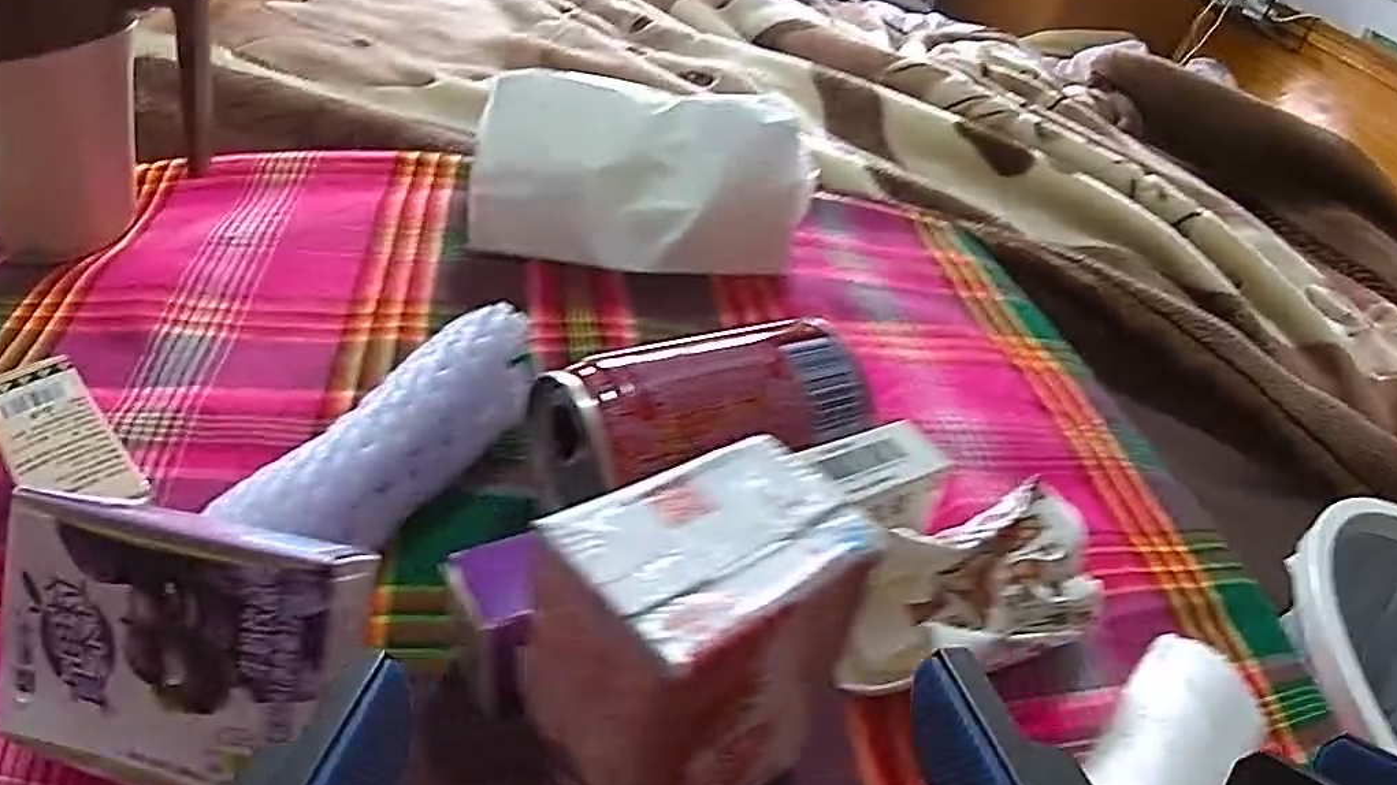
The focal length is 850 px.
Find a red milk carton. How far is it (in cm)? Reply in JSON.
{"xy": [710, 673], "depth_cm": 12.1}
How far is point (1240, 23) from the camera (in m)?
1.488
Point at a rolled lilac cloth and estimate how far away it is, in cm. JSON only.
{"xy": [393, 446], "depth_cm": 19.8}
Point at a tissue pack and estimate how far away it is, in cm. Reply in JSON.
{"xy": [641, 168], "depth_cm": 31.9}
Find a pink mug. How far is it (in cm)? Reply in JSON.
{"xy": [45, 99], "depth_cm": 24.5}
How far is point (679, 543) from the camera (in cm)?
13.3
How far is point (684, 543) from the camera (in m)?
0.132
